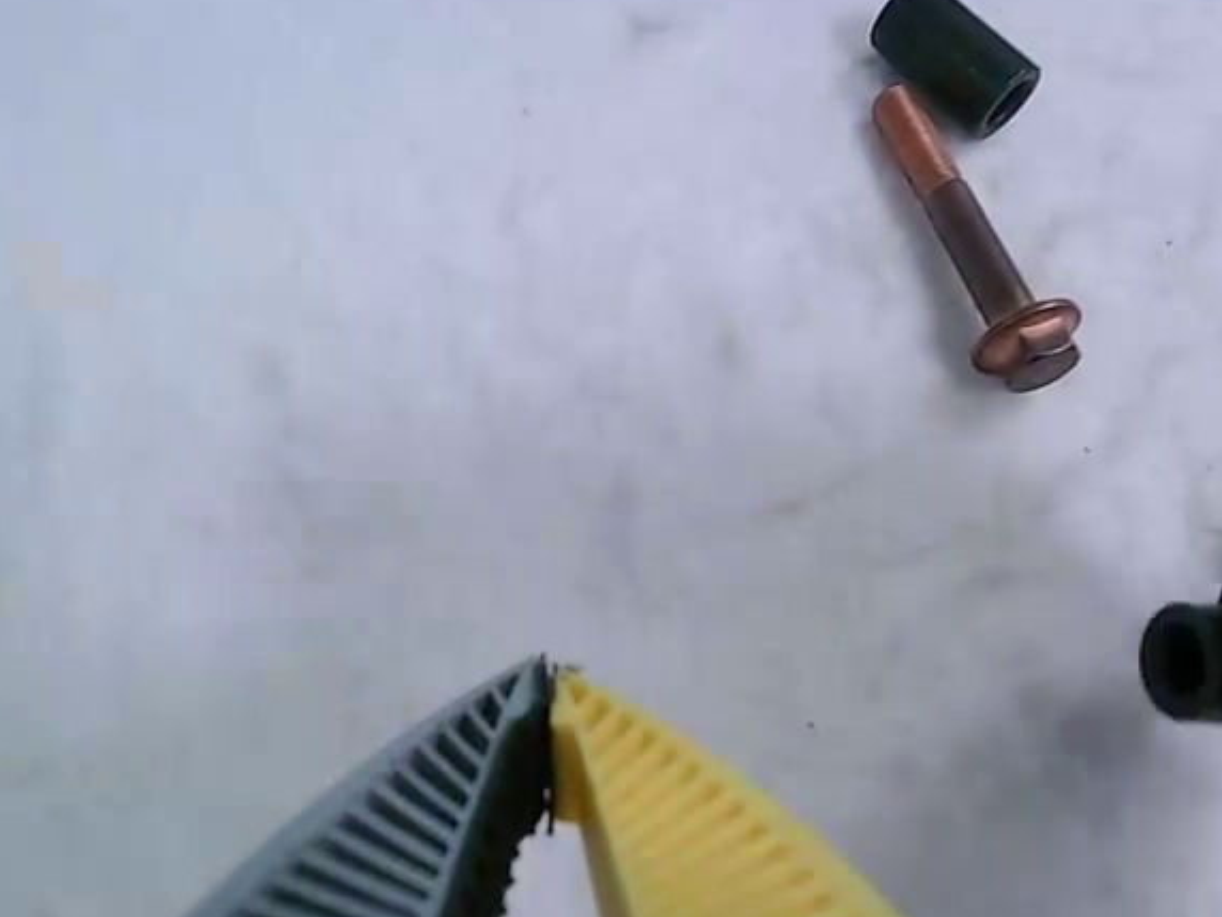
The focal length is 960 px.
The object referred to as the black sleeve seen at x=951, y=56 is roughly four centimetres long.
